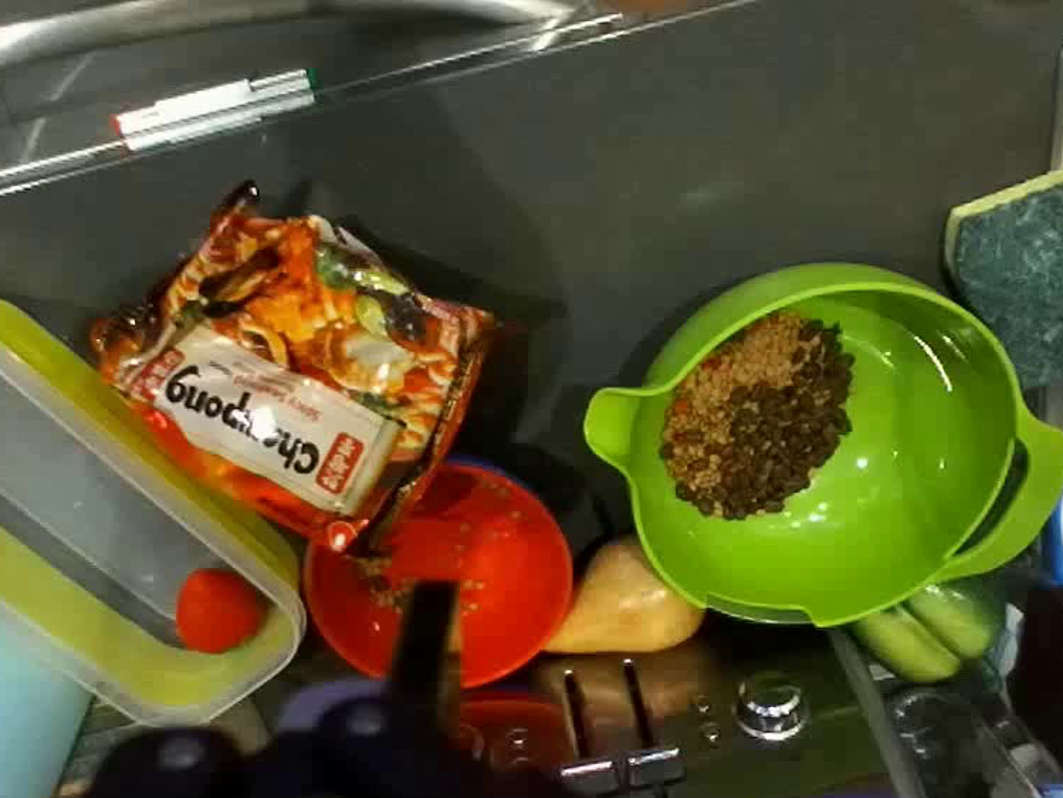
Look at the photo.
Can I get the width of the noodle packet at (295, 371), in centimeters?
Looks like 14.4 cm.
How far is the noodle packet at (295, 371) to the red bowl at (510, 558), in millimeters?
Approximately 164 mm.
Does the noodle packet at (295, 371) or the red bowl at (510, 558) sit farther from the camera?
The red bowl.
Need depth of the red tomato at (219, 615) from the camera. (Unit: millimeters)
Around 551 mm.
